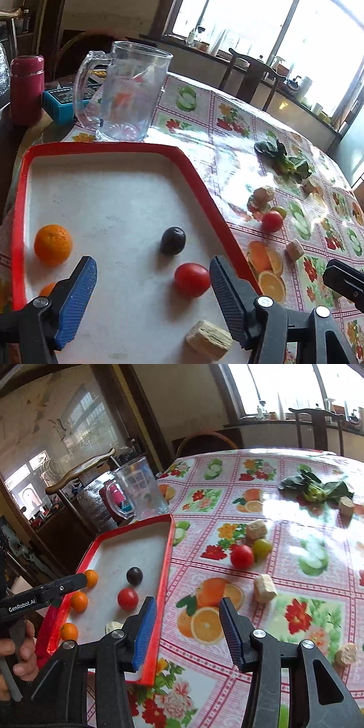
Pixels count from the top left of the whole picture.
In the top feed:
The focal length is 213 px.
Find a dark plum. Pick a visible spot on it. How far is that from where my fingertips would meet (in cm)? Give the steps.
Where the fingertips would meet: at (152, 260), depth: about 13.1 cm
Dark plum: at (173, 241), depth: about 19.8 cm
Ahead = object depth - fingertip depth = 19.8 - 13.1 = 6.7 cm
Right of the fingertips: about 1.9 cm
Down from the fingertips: about 0.0 cm
Straight-line distance = sqrt(ahead^2 + right^2 + down^2) = sqrt(6.7^2 + 1.9^2 + 0.0^2) = 7.0 cm
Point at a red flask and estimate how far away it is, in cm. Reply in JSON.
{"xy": [26, 88], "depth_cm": 28.5}
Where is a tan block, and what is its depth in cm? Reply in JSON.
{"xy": [208, 339], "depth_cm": 13.8}
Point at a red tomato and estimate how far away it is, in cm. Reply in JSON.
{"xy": [191, 280], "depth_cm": 17.1}
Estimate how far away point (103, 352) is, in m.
0.133
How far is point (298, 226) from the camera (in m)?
0.309
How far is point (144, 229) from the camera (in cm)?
22.2
